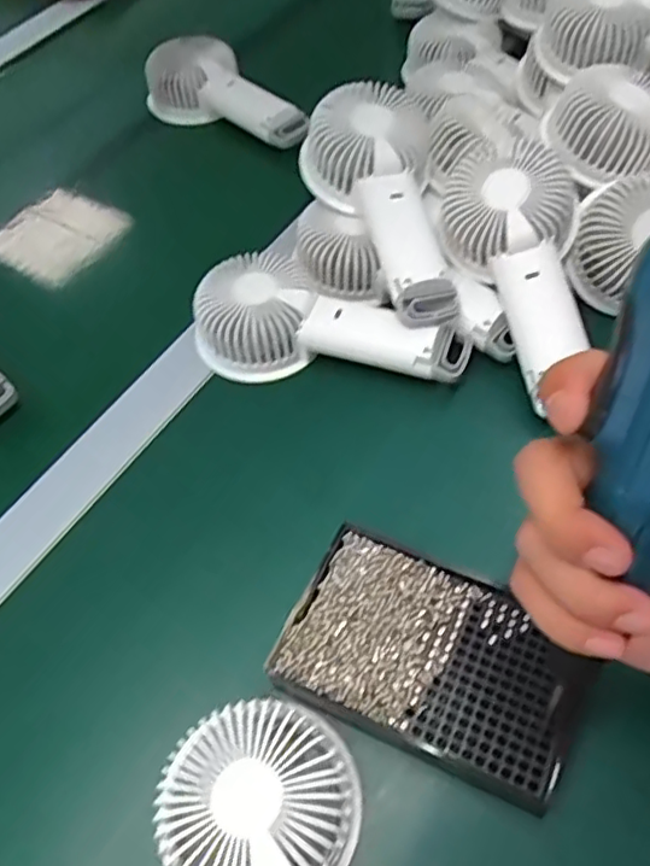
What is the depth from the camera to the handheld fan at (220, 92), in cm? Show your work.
Edges: (144, 78), (306, 114)
Actual size parallel to the image plane ≈ 14.7 cm
Size in pixels = sqrt((306 - 144)^2 + (114 - 78)^2) = 166 px
Focal length ≈ 690 px
Depth = focal length * actual size / size in pixels = 690 * 14.7 / 166 = 61.1 cm
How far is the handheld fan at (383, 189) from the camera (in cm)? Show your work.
Edges: (359, 81), (405, 325)
Actual size parallel to the image plane ≈ 16.5 cm
Size in pixels = sqrt((405 - 359)^2 + (325 - 81)^2) = 248 px
Depth = focal length * actual size / size in pixels = 690 * 16.5 / 248 = 45.9 cm
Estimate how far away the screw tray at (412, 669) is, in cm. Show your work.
Edges: (277, 637), (560, 774)
Actual size parallel to the image plane ≈ 15.2 cm
Size in pixels = sqrt((560 - 277)^2 + (774 - 637)^2) = 314 px
Depth = focal length * actual size / size in pixels = 690 * 15.2 / 314 = 33.4 cm
